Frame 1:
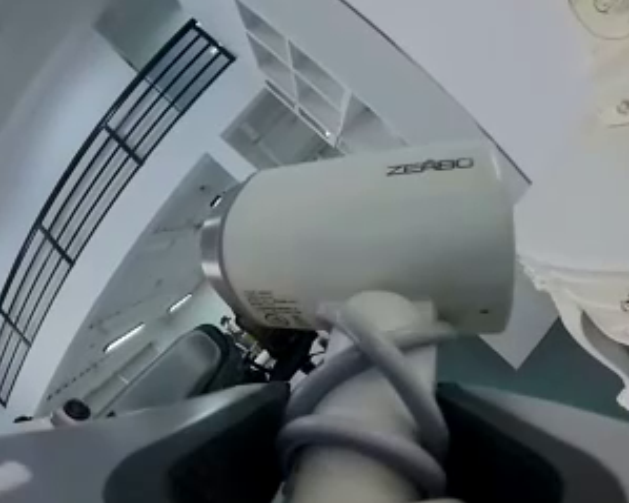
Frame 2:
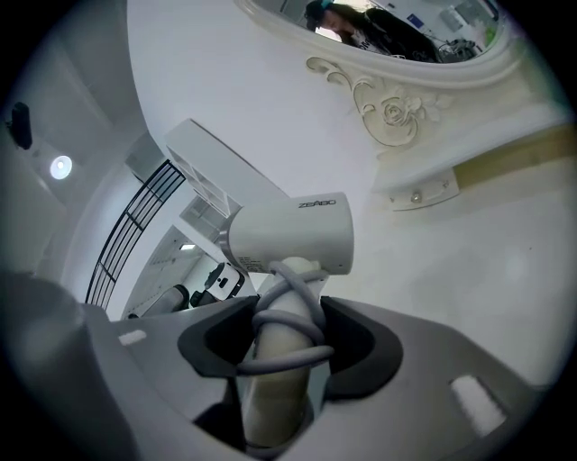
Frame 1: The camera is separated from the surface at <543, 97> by 25.7 in.
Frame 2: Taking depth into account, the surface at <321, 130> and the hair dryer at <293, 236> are 17.9 in apart.
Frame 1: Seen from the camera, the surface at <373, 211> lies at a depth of 3.9 in.
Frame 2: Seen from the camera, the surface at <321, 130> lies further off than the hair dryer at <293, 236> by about 11.3 in.
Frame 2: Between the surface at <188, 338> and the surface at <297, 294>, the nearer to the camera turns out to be the surface at <188, 338>.
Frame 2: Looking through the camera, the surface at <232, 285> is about 74.8 in away.
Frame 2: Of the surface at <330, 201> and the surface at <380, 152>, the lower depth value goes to the surface at <330, 201>.
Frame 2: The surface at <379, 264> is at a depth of 10.0 in.
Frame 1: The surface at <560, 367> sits 37.4 in from the camera.
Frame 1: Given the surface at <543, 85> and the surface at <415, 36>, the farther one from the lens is the surface at <415, 36>.
